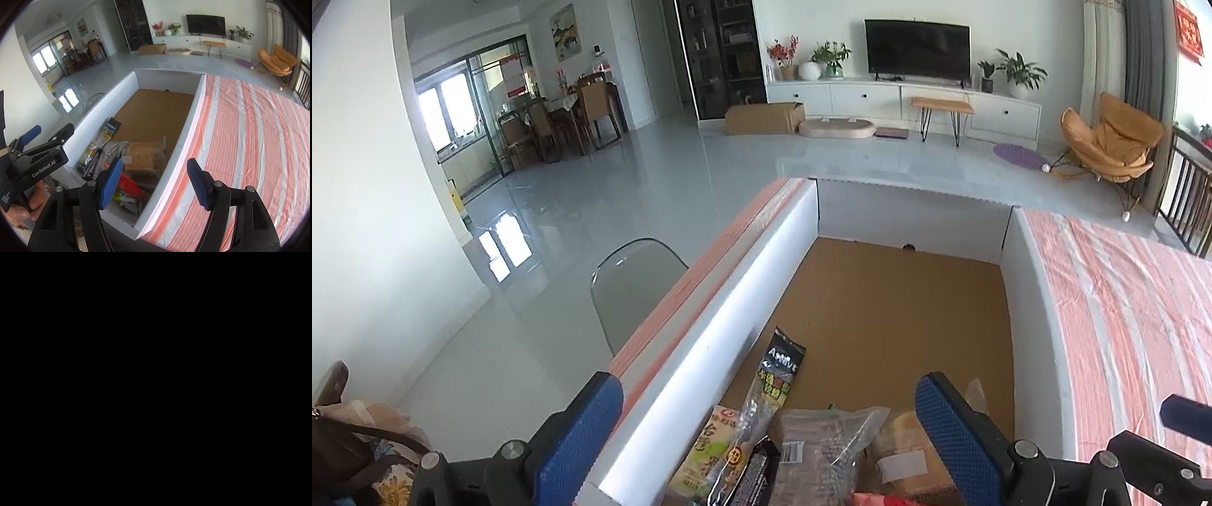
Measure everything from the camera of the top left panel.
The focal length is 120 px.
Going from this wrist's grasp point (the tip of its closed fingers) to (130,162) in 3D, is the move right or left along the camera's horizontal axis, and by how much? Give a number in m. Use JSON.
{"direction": "left", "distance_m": 0.057}

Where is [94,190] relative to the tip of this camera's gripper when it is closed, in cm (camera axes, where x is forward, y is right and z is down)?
(-6.1, -4.2, 0.6)

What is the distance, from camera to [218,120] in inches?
13.58

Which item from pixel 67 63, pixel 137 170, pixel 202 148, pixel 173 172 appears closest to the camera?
pixel 173 172

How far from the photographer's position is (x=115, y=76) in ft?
7.184

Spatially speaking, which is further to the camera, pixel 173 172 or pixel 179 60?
pixel 179 60

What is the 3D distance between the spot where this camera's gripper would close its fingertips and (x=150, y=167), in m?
0.144

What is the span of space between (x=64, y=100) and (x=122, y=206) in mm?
3020

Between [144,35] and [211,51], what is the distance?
68.66 inches

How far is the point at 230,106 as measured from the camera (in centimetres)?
36.9

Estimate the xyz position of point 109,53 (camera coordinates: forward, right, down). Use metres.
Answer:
(3.386, -1.520, -2.610)

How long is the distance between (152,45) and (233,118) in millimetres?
2863

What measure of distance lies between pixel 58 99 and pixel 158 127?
3.452 metres

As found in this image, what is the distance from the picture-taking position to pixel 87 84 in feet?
7.757

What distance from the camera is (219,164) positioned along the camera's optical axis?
0.858ft

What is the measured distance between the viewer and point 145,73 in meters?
0.455

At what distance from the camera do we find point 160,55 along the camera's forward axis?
7.901 feet

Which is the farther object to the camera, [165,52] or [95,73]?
[95,73]

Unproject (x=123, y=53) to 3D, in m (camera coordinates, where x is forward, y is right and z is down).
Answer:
(3.257, -0.954, -2.427)

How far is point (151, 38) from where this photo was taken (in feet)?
8.004

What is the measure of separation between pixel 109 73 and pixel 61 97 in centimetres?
151.1

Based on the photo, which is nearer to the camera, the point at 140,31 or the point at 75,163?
the point at 75,163

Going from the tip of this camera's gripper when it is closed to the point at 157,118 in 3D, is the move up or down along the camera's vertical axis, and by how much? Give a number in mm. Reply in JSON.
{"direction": "up", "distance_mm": 70}

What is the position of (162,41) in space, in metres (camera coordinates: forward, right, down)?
(2.377, 0.221, -2.135)

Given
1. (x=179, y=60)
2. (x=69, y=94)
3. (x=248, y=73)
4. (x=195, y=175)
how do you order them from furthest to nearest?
(x=69, y=94) > (x=179, y=60) > (x=248, y=73) > (x=195, y=175)

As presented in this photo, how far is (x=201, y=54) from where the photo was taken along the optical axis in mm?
2087

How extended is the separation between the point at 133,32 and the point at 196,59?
1.920 metres
